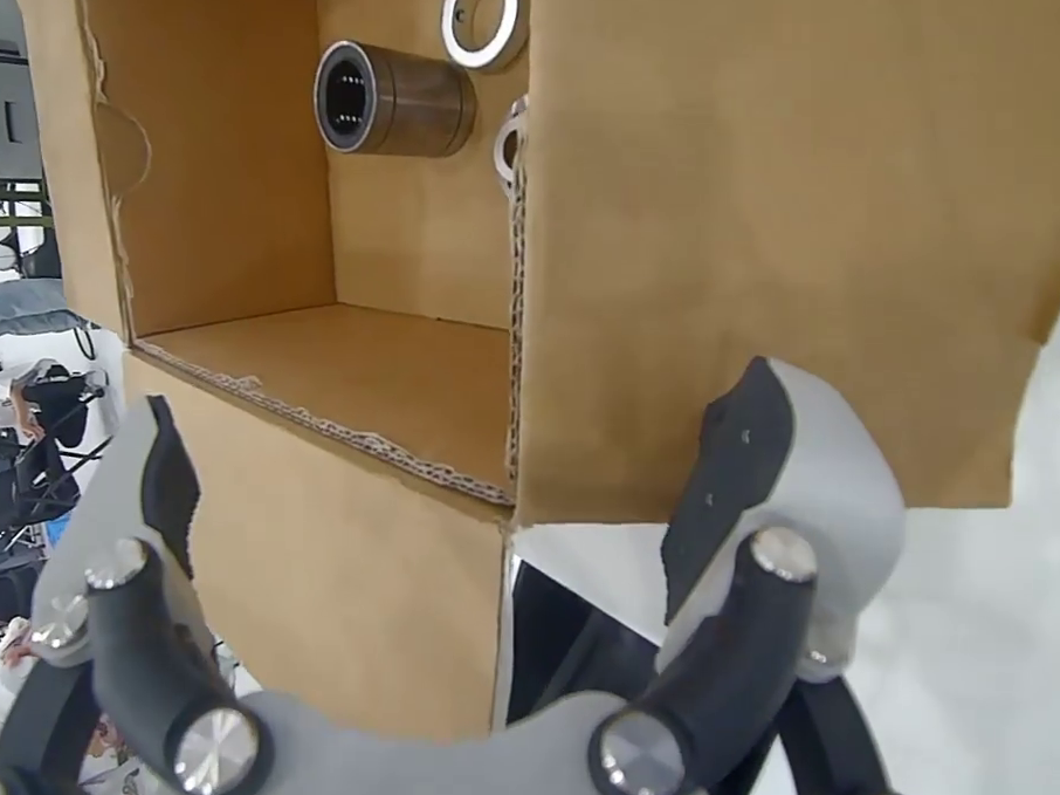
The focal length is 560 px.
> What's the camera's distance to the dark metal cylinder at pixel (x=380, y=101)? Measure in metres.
It's roughly 0.252 metres from the lens.
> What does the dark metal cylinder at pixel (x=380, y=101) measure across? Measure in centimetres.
It measures about 4.6 centimetres.
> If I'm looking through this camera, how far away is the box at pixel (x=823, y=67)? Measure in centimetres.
Maybe 10.5 centimetres.
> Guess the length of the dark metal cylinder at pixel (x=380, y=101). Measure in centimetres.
Maybe 8.3 centimetres.
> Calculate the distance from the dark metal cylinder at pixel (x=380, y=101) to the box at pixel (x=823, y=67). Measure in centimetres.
approx 19.2 centimetres
